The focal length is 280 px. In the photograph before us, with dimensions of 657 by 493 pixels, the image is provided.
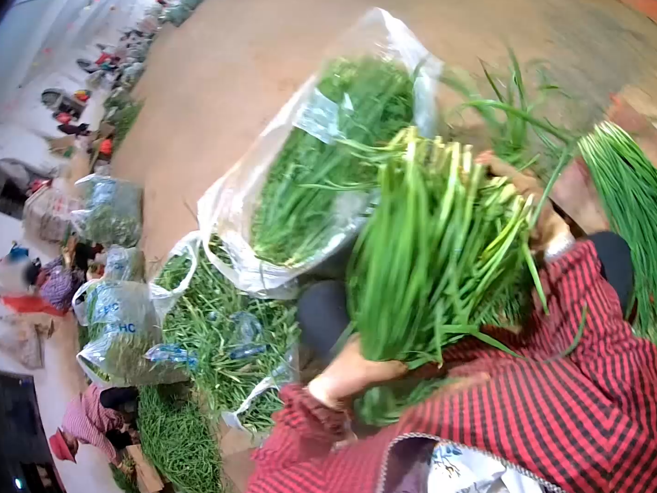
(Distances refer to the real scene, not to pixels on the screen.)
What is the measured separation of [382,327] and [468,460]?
7.02 inches

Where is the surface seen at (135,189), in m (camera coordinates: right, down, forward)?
(-1.746, -0.511, 2.061)

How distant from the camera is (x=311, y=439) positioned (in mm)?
298

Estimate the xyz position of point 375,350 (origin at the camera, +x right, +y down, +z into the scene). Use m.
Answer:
(0.055, 0.125, 0.322)

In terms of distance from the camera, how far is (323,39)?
1543 millimetres

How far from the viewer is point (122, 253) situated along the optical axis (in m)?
1.604

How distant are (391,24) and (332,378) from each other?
582 millimetres

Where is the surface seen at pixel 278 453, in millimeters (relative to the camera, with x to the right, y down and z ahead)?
(-77, 267, 294)

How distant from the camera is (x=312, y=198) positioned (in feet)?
1.929

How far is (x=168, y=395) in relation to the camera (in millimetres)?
1316

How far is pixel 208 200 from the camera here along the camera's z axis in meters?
0.590

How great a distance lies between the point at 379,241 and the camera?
296mm

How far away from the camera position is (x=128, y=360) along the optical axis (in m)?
0.949

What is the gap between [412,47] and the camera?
0.396m

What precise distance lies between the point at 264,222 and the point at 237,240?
8.4 cm

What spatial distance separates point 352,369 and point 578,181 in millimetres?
567

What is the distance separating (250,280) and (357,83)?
1.636 ft

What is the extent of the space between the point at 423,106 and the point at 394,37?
14.6 centimetres
